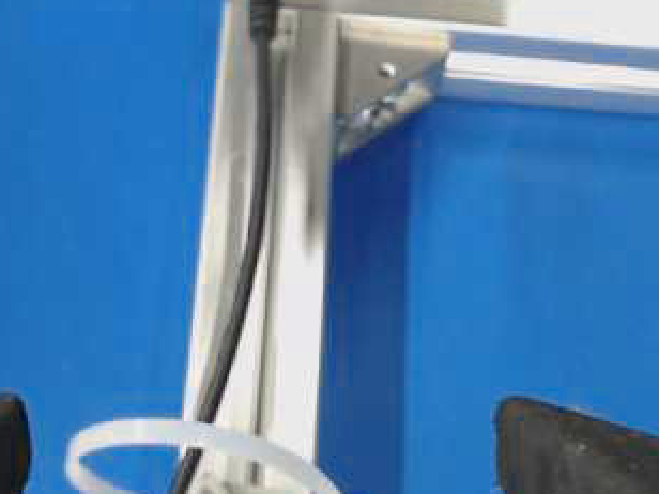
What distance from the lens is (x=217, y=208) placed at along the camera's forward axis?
1.049 feet

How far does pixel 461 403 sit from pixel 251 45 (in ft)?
0.33

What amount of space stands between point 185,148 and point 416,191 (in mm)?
61

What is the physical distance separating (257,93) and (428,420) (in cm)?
8.7

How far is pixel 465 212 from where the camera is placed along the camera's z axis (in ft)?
1.19

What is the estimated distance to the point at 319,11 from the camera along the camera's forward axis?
0.35 metres

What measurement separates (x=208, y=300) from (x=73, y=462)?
0.224 feet

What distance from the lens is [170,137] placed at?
1.193 feet

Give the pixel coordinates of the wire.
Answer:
(259, 161)

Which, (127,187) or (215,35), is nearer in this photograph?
(127,187)

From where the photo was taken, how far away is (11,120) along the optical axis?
361 millimetres

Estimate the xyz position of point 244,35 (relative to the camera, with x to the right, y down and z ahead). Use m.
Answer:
(-0.021, -0.052, 0.349)

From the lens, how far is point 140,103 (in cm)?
36.9

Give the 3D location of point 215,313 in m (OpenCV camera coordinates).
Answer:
(-0.025, 0.015, 0.306)

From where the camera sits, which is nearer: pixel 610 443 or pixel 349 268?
pixel 610 443

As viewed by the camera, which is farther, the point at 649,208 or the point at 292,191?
the point at 649,208

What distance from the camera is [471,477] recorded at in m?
0.32

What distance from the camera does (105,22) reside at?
15.04 inches
